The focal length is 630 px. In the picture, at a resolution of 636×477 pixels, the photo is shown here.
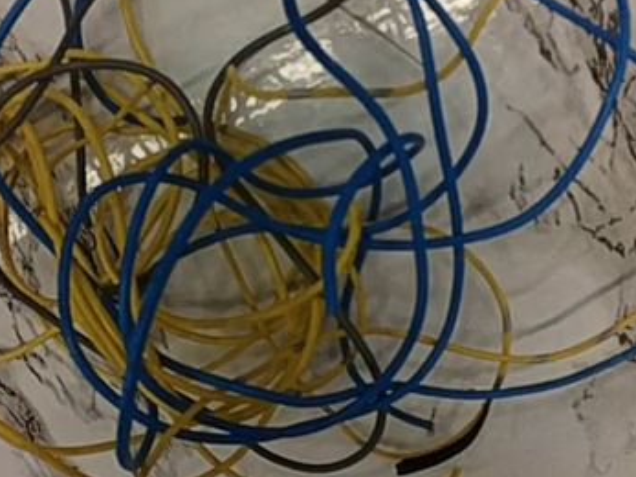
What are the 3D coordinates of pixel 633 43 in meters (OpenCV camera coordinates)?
(0.066, -0.040, 0.116)

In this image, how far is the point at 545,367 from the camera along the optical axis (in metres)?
0.136

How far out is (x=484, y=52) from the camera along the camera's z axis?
0.120 metres

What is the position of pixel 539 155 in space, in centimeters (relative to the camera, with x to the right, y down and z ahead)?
(4.6, -1.7, 12.5)

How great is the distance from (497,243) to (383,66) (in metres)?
0.044

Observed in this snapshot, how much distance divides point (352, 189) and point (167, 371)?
0.060 metres

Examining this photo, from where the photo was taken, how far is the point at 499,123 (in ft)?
0.406

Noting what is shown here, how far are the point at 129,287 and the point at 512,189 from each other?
8.0 centimetres

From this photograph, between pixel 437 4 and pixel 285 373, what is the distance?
0.083 m

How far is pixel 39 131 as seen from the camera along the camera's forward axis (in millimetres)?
131

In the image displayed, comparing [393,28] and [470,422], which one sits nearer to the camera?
[393,28]

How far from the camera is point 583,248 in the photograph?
0.422 ft

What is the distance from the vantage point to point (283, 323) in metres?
0.137

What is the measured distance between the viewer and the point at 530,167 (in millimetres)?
125

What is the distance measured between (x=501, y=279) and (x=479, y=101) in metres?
0.038

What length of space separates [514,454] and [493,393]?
2.0cm

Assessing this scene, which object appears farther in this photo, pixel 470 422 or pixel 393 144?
pixel 470 422

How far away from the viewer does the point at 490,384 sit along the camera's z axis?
138 millimetres

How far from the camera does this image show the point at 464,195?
128 mm

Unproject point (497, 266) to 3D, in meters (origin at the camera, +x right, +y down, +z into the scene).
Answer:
(0.038, 0.006, 0.131)
